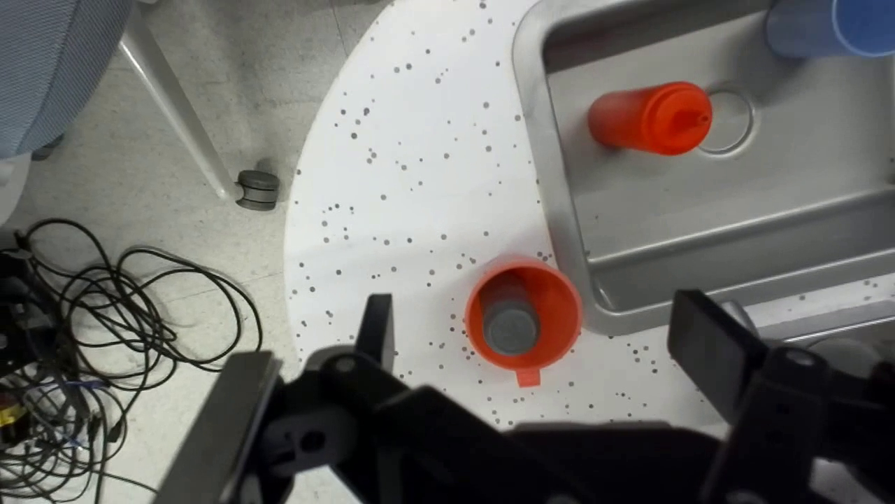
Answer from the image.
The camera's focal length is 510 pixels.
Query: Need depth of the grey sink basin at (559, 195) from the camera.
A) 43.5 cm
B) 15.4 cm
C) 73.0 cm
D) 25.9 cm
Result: D) 25.9 cm
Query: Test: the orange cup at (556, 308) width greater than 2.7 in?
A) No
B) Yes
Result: A) No
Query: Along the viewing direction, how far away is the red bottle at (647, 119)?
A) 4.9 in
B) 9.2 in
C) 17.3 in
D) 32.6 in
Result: B) 9.2 in
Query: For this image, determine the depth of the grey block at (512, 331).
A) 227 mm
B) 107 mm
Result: A) 227 mm
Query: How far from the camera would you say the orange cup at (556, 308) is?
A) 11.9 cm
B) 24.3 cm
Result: B) 24.3 cm
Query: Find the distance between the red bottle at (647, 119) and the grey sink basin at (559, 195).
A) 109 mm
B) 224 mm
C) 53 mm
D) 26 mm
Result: C) 53 mm
